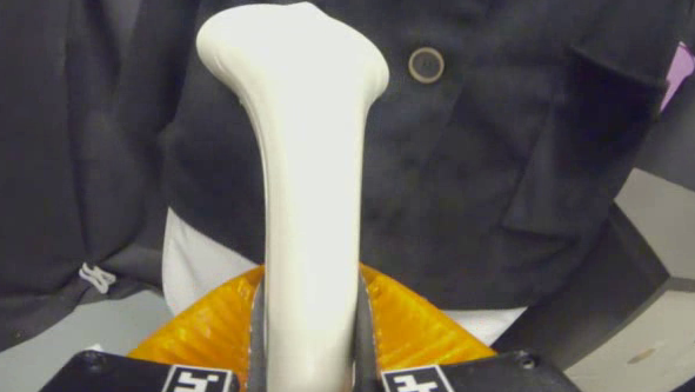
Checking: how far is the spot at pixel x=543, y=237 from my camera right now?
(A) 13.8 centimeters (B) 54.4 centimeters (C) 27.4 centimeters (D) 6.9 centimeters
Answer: C
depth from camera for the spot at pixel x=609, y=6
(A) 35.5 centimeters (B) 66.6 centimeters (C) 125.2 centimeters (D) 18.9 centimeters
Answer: D
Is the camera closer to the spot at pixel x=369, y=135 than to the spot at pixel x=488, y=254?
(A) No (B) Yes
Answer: B
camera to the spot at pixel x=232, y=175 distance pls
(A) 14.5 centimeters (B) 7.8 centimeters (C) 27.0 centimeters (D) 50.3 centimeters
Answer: C
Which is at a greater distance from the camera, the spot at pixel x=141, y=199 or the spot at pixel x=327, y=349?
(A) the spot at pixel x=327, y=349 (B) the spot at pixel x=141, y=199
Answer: B
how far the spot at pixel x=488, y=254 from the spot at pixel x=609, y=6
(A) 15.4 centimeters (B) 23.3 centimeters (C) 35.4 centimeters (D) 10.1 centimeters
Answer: B
